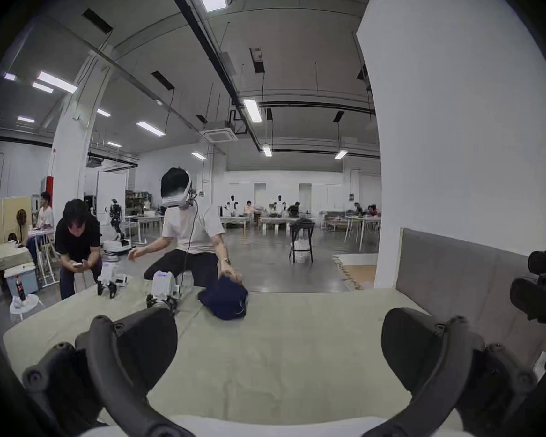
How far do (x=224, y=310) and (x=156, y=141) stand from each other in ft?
37.936

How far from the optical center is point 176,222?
1222 mm

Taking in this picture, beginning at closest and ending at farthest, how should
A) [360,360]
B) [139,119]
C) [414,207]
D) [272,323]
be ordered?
[360,360]
[272,323]
[414,207]
[139,119]

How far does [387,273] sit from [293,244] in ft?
6.576

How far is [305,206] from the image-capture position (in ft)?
29.662

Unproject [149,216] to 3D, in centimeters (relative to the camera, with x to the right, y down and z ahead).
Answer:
(-352.8, -7.7, 442.6)

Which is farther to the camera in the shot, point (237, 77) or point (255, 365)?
point (237, 77)

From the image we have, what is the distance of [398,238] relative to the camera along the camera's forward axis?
42.99 inches

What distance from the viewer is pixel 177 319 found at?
2.109 ft

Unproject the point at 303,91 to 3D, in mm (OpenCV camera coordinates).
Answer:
(1063, -4671, 5548)

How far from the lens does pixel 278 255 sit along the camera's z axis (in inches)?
143.17

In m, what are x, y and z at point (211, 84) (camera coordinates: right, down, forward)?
(-2.201, -4.752, 5.090)

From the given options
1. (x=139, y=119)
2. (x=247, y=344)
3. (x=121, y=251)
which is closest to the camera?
(x=247, y=344)

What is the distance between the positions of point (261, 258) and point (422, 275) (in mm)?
2989

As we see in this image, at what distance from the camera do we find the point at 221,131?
5127 mm

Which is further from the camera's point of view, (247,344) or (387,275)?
(387,275)

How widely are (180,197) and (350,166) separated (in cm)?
962.5

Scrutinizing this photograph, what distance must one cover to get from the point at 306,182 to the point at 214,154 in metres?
5.136

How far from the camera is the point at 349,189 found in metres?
9.020

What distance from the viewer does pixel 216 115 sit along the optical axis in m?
7.388

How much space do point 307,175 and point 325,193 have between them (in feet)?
4.216

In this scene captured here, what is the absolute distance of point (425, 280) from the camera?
2.131 feet
